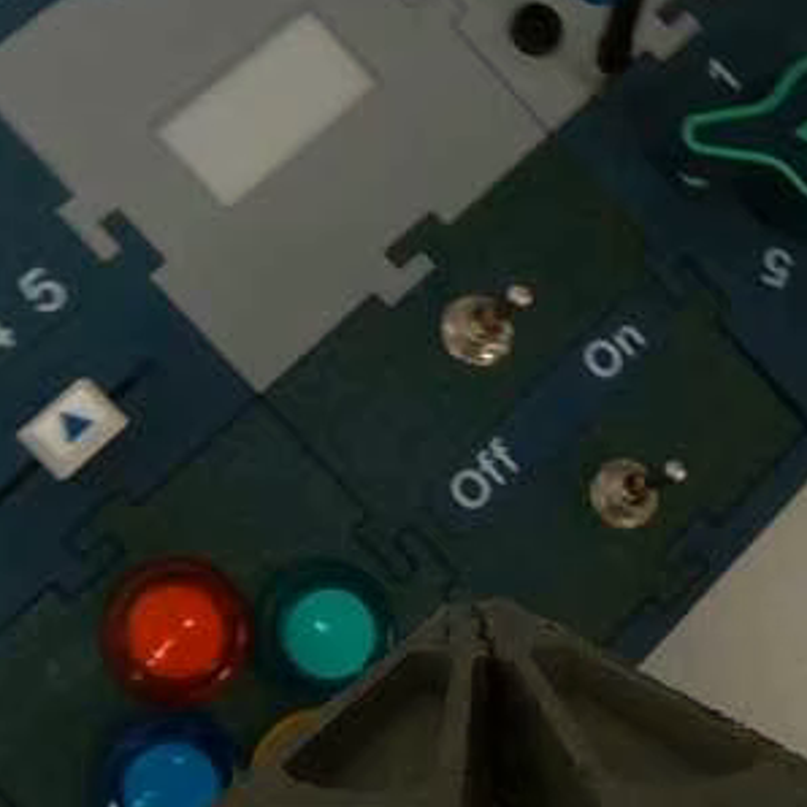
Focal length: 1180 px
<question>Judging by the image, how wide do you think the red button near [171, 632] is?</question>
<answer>2.9 cm</answer>
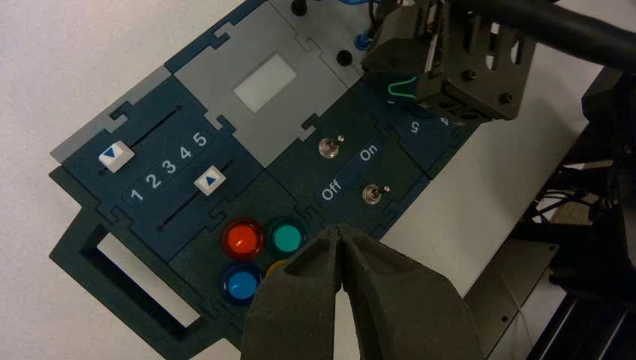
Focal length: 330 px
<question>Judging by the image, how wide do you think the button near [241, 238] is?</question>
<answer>3.2 cm</answer>
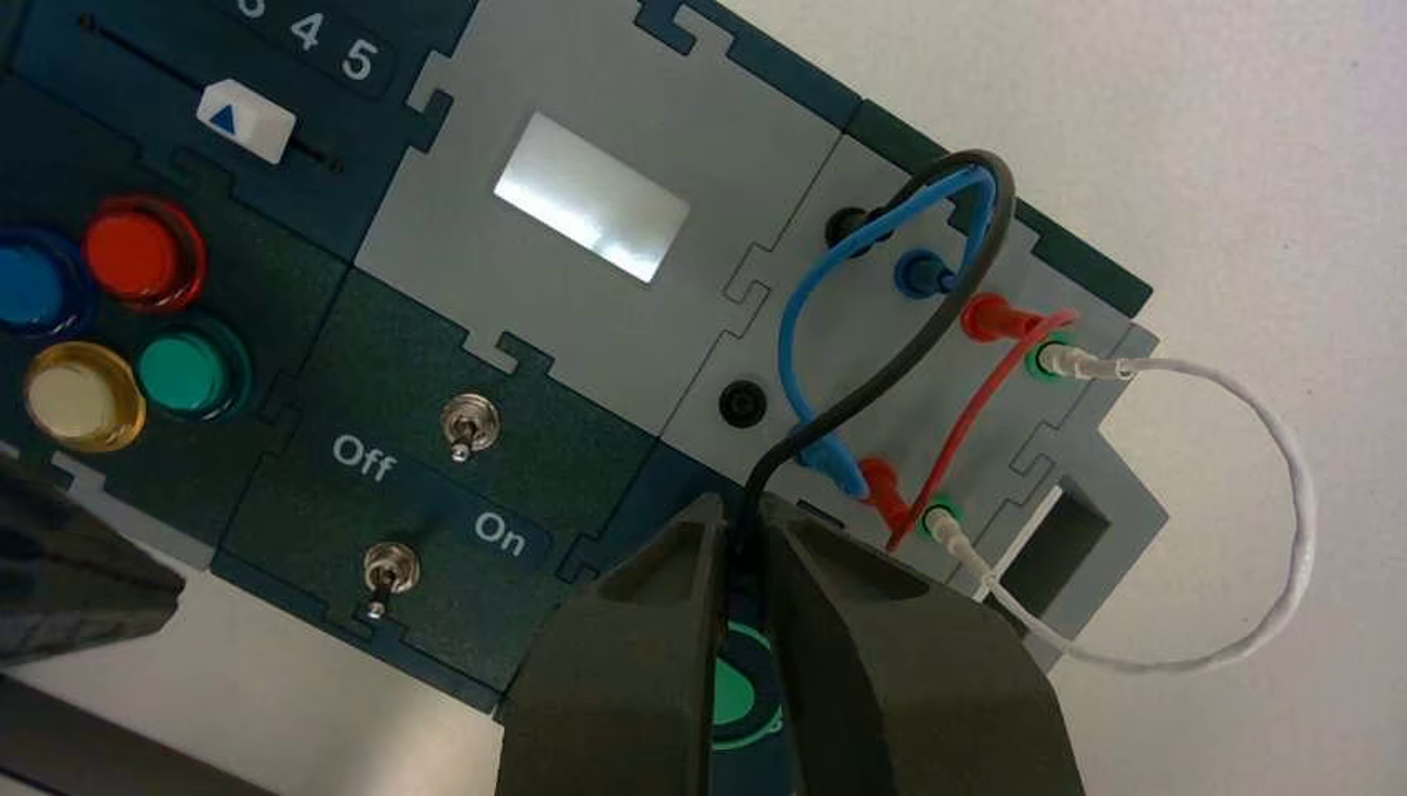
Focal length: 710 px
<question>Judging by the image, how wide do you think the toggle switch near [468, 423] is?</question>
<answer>1.7 cm</answer>
